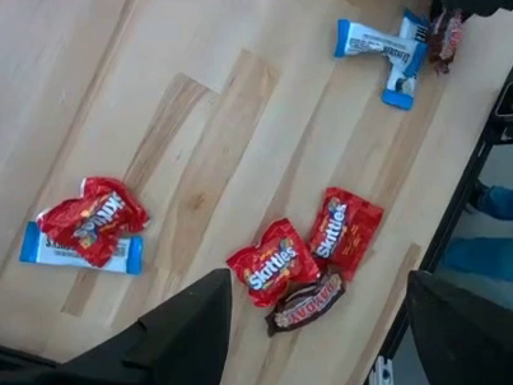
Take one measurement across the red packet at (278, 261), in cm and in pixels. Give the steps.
Physical size ~ 6.8 cm
Edge pixels: (246, 284), (305, 244)
Apparent size = sqrt((305 - 246)**2 + (284 - 244)**2) = 71 px
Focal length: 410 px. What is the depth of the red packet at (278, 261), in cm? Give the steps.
Distance from the camera = focal length * physical size / apparent size = 410 * 6.8 / 71 = 39.3 cm
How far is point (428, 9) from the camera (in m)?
0.422
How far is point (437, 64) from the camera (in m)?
0.432
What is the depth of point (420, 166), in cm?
44.3
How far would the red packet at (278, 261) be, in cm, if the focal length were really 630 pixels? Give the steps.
Distance from the camera = focal length * physical size / apparent size = 630 * 6.8 / 71 = 60.3 cm
